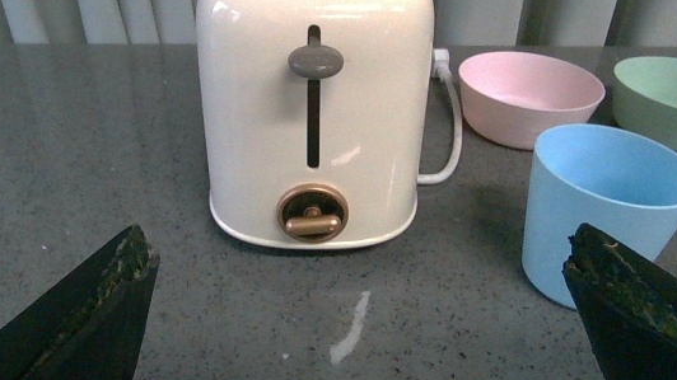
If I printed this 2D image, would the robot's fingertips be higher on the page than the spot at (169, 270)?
yes
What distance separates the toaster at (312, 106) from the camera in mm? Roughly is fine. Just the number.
246
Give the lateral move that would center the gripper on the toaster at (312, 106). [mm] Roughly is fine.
6 to the left
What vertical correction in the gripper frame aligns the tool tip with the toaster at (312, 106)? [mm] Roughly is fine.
48 down
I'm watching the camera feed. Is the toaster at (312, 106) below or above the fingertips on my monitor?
above
